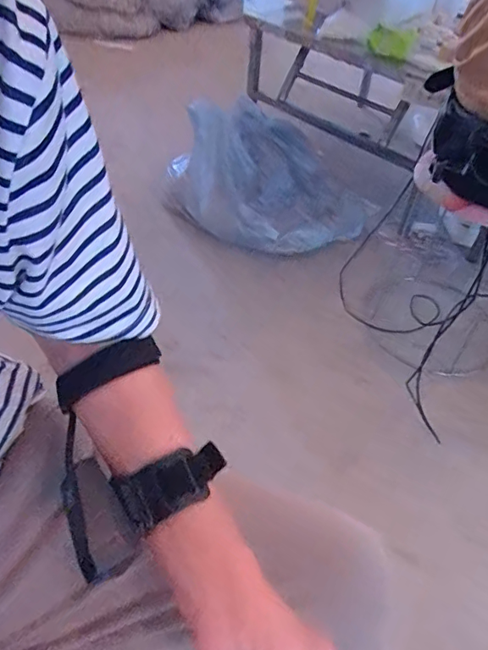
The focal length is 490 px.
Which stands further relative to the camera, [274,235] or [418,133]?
[418,133]

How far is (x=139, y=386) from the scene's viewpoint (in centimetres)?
33.7

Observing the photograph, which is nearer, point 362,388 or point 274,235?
point 362,388

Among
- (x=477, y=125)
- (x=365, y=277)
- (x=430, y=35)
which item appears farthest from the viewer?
(x=430, y=35)

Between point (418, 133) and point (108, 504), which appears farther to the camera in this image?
point (418, 133)

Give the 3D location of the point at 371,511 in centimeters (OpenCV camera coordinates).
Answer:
(24.1, 35.3, 92.3)

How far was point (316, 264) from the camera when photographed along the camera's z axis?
4.508 ft

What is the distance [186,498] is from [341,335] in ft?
3.337

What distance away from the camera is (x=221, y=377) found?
112.7 centimetres

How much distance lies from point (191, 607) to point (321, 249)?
3.932ft

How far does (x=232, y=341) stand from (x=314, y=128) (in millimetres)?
867

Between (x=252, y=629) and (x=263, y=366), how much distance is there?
89.9 cm

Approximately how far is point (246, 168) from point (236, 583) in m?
1.214

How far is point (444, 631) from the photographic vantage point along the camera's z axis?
2.647 feet

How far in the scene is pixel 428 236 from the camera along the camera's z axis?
5.019 feet

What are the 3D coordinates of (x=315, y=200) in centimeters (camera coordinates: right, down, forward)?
(21.0, -36.7, 143.2)

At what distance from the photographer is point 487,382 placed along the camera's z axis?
1181 millimetres

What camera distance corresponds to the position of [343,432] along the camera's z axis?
105.1 cm

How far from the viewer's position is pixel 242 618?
29.5cm

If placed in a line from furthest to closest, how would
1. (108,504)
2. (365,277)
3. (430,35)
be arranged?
(430,35)
(365,277)
(108,504)

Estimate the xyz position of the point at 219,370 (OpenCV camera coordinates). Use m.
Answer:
(-0.057, 0.106, 1.145)

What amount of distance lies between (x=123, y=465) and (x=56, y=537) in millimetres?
109

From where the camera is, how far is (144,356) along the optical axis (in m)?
0.343
